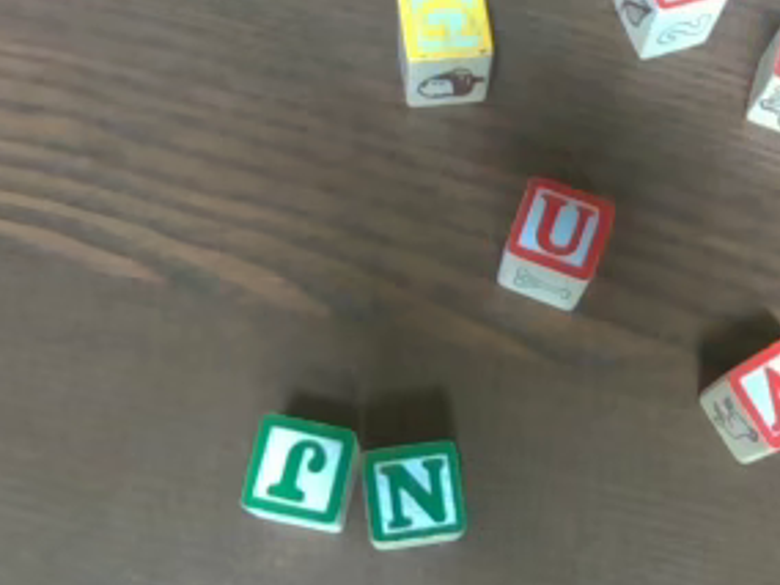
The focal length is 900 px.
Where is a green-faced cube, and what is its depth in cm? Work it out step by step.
Location: (303, 451)
Endpoints: (290, 524), (312, 422)
Size in pixels = √((312 − 290)² + (524 − 422)²) = 104 px
Actual size ≈ 3.2 cm
Depth = focal length × actual size / size in pixels = 900 × 3.2 / 104 = 27.7 cm
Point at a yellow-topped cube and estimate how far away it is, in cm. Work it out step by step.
Location: (443, 37)
Endpoints: (398, 46), (489, 40)
Size in pixels = √((489 − 398)² + (46 − 40)²) = 91 px
Actual size ≈ 3.1 cm
Depth = focal length × actual size / size in pixels = 900 × 3.1 / 91 = 30.7 cm
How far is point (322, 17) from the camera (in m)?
0.34
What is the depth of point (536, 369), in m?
0.32
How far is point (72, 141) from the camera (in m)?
0.32
